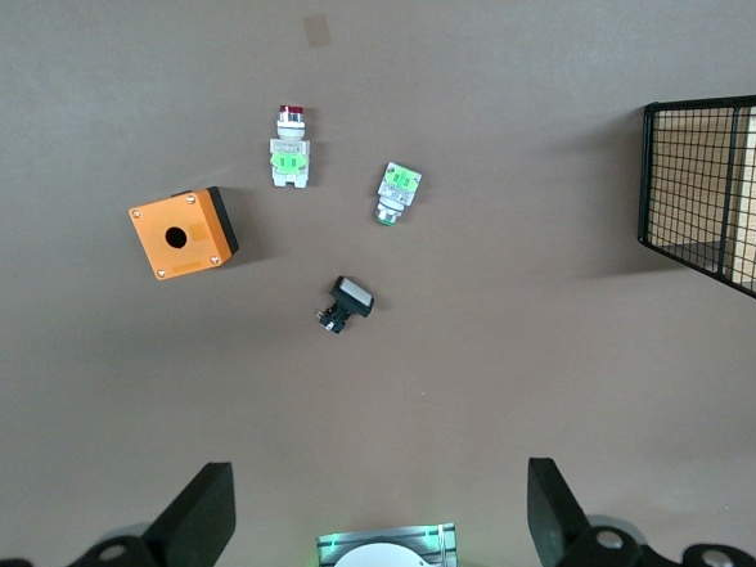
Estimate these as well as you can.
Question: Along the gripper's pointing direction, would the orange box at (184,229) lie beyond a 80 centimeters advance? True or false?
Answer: false

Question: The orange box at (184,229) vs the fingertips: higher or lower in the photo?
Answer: higher

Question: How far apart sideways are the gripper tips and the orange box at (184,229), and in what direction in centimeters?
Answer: left by 22.3 centimeters

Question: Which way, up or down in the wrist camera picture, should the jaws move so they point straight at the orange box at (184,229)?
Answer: up

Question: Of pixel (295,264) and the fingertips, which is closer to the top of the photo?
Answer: pixel (295,264)

